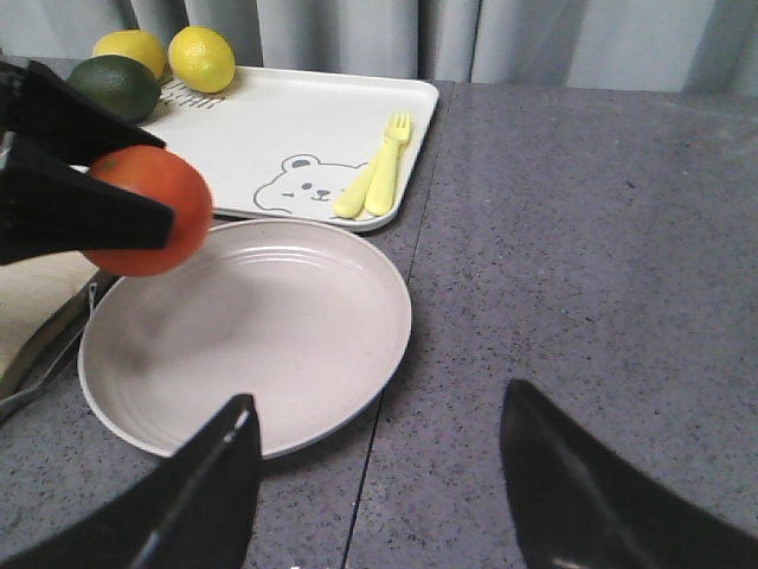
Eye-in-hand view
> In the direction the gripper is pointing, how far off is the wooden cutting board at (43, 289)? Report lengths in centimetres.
26.8 centimetres
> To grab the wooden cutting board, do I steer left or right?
Left
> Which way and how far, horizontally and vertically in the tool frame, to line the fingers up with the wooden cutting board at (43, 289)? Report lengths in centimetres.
Left 22.4 centimetres, down 7.8 centimetres
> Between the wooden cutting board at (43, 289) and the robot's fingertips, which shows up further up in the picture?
The wooden cutting board at (43, 289)
